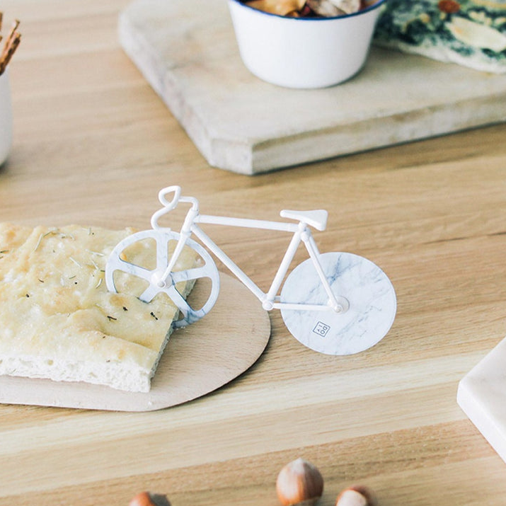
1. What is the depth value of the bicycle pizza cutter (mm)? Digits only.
799
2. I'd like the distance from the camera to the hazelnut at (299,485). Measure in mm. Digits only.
708
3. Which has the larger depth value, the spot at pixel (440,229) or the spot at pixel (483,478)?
spot at pixel (440,229)
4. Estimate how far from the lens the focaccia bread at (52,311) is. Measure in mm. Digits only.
786
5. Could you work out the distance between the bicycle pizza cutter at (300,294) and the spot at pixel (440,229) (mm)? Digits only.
150
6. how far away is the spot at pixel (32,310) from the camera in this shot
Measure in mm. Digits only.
787
